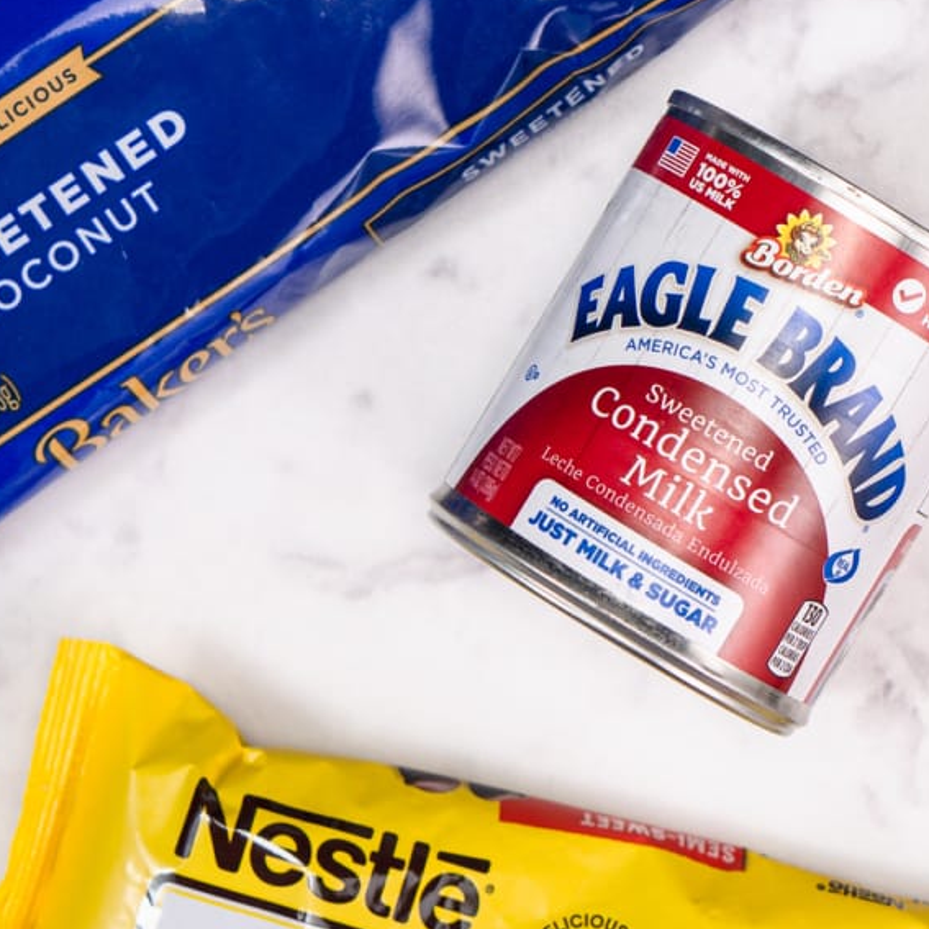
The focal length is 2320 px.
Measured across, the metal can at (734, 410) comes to 7.1 centimeters.
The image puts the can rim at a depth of 37.9 centimeters.
